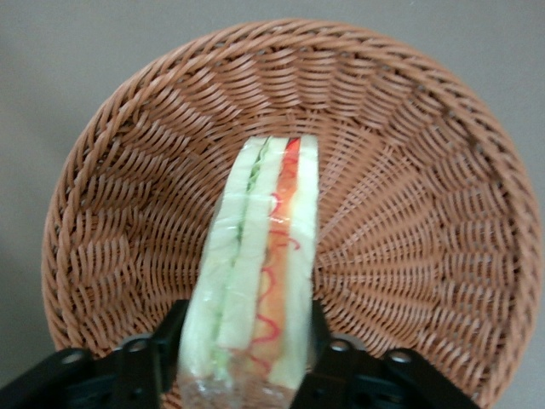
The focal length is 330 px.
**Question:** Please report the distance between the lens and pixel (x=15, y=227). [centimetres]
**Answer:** 24.3

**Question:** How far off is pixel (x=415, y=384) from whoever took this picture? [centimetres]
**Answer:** 9.3

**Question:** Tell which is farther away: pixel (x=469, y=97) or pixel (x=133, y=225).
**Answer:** pixel (x=133, y=225)

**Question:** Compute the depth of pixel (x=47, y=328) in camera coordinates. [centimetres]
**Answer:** 25.3

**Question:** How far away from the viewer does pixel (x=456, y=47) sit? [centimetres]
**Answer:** 22.7

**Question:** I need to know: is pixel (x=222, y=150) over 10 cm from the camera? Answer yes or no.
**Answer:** yes

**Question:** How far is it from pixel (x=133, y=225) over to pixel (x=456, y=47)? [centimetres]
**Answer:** 25.5

